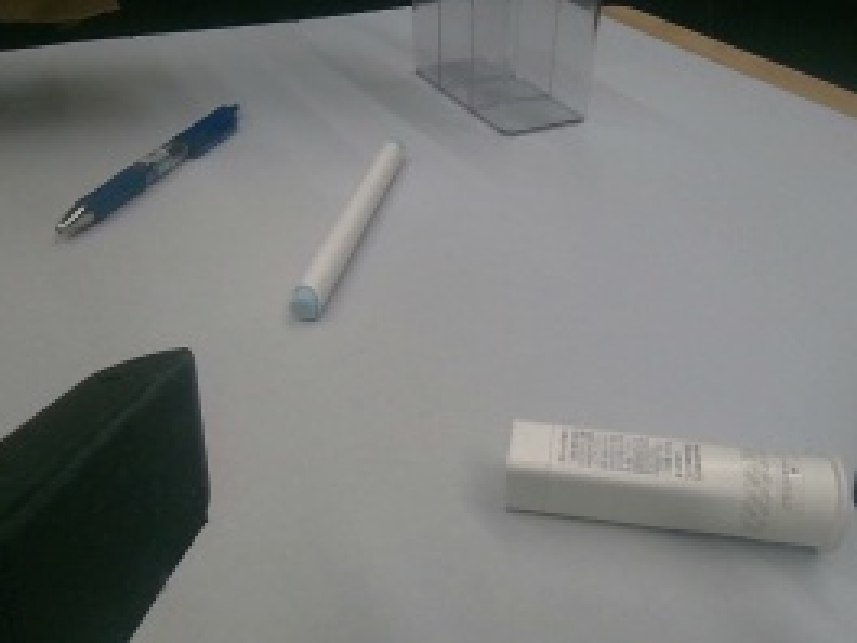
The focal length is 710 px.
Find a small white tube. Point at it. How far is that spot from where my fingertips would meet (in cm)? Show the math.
Where the fingertips would meet: pixel (510, 371), depth ≈ 11.2 cm
Small white tube: pixel (676, 482), depth ≈ 18.6 cm
Ahead = object depth − fingertip depth = 18.6 − 11.2 = 7.4 cm
Right of the fingertips ≈ 5.0 cm
Down from the fingertips ≈ 3.4 cm
Straight-line distance = √(ahead² + right² + down²) = √(7.4² + 5.0² + 3.4²) = 9.6 cm
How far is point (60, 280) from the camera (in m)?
0.288
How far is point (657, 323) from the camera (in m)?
0.274
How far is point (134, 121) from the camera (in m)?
0.414
